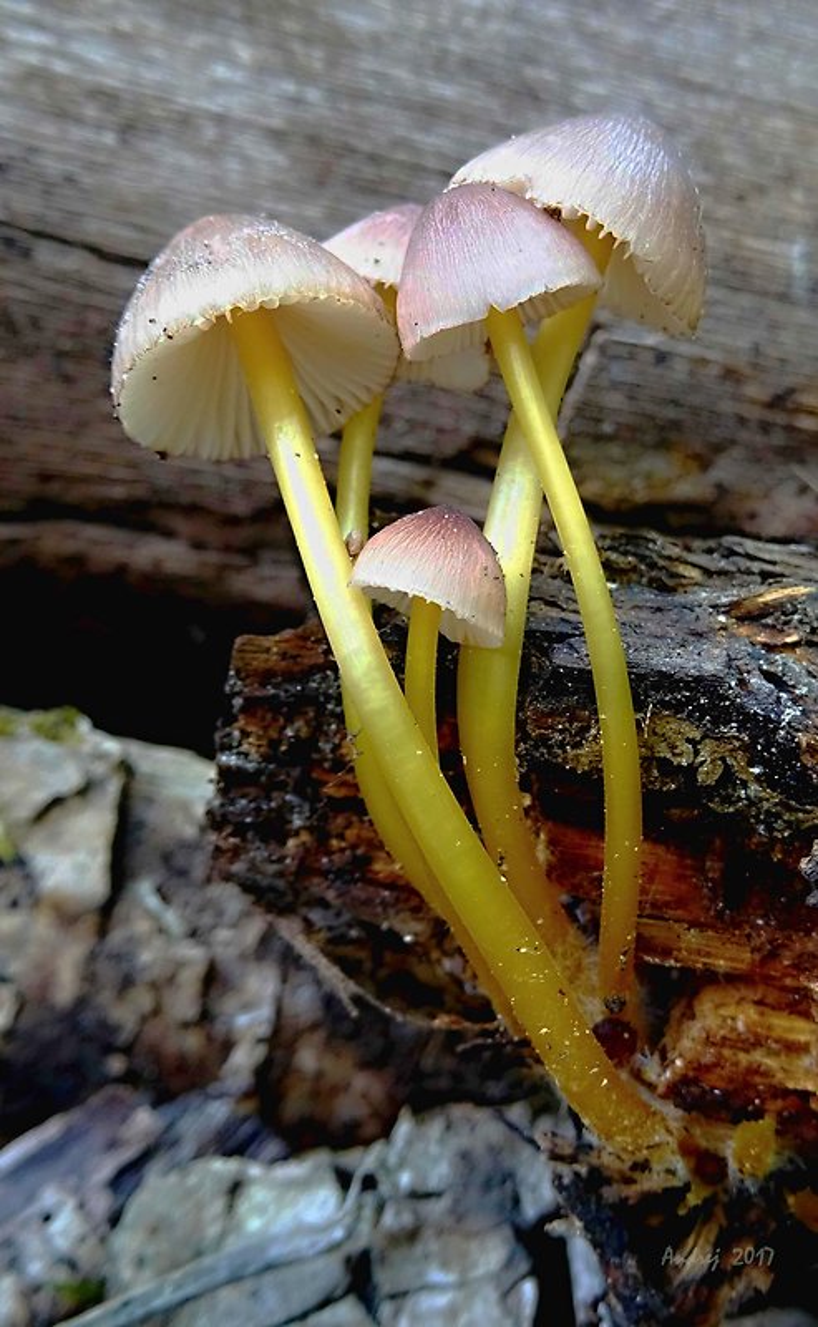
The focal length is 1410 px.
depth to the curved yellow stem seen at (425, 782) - 9 cm
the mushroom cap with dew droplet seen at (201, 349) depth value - 10 cm
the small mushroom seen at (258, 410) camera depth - 10 cm
